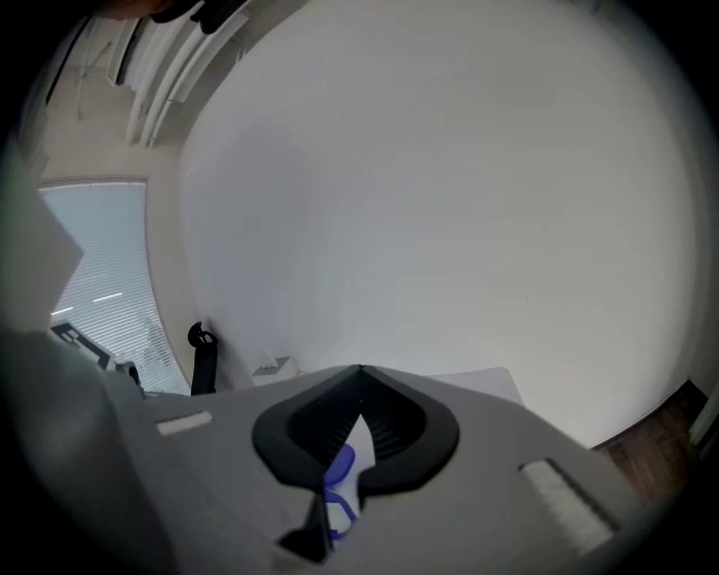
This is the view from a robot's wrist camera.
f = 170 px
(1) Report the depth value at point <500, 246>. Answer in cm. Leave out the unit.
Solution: 28.2
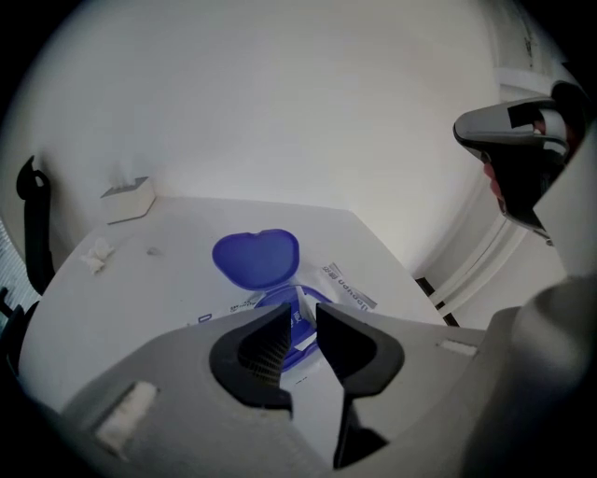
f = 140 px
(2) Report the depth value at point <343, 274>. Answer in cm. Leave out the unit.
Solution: 22.9
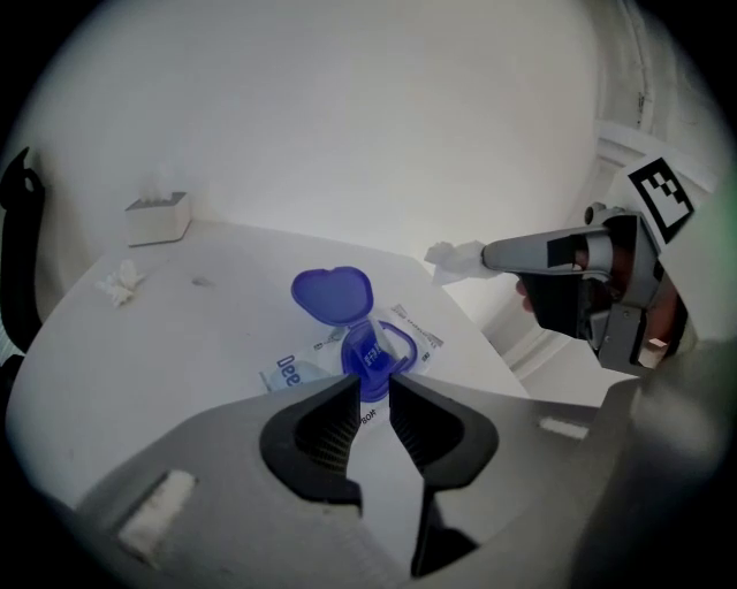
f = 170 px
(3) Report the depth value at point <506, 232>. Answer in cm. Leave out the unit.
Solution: 62.7
